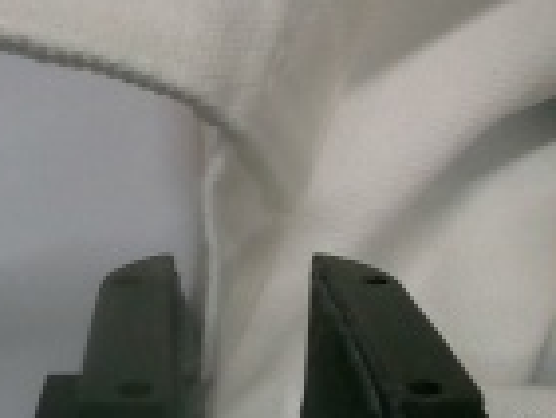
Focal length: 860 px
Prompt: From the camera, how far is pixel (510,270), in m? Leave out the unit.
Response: 0.157

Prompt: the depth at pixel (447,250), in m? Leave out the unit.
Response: 0.158

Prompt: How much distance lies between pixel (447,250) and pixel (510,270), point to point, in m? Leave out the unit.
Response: 0.011

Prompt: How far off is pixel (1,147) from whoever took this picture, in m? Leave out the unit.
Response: 0.198

